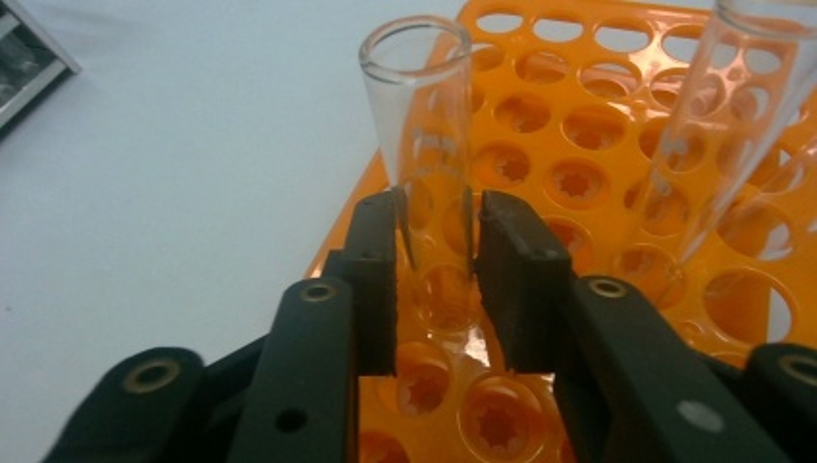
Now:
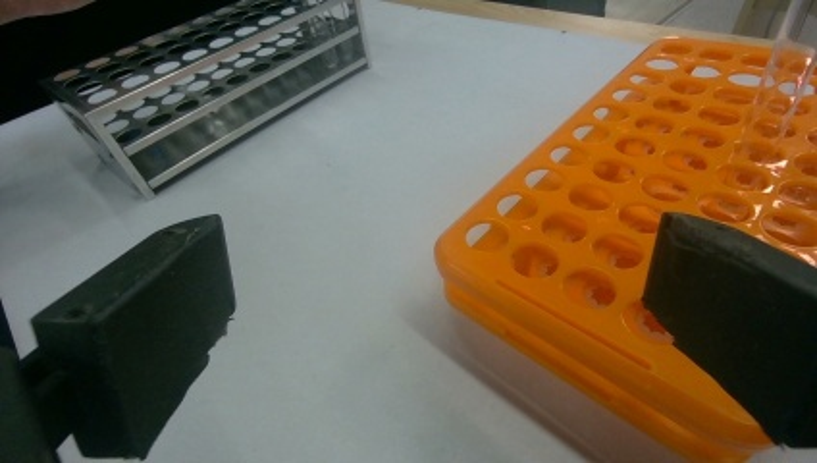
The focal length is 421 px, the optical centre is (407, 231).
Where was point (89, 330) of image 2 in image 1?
on the gripper
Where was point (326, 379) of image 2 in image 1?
out of view
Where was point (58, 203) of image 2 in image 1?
out of view
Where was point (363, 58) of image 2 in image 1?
[56, 61]
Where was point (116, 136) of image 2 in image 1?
out of view
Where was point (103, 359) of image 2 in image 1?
on the gripper
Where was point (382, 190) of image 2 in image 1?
[99, 350]
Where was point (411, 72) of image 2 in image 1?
[144, 72]
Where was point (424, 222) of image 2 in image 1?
hidden
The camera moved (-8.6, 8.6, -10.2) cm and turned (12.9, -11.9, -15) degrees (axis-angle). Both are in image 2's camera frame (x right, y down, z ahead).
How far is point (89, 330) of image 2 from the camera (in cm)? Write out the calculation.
Same point in image 1: it moves with the camera, so can't triangulate
Estimated depth ≈ 5.3 cm
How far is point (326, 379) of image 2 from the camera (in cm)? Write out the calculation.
Same point in image 1: out of view, so can't triangulate
Estimated depth ≈ 19.1 cm
